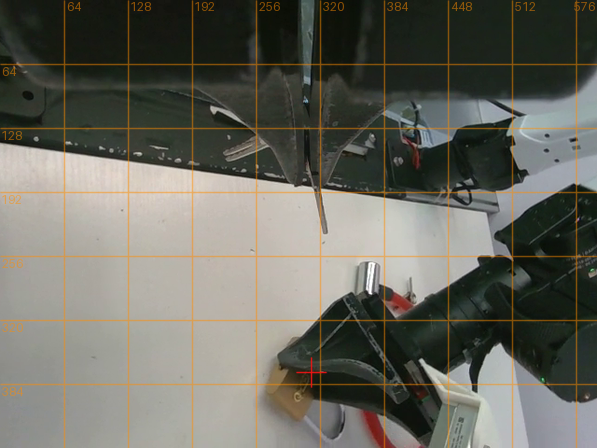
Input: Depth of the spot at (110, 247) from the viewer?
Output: 283 millimeters.
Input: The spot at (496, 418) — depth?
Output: 649 millimeters.
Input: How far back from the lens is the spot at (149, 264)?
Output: 302 millimeters.
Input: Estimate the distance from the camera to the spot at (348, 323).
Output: 327 millimeters.
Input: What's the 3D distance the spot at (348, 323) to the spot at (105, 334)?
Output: 180 millimeters.
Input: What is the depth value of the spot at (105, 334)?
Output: 271 millimeters.
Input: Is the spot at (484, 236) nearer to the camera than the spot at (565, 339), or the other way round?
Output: The spot at (565, 339).
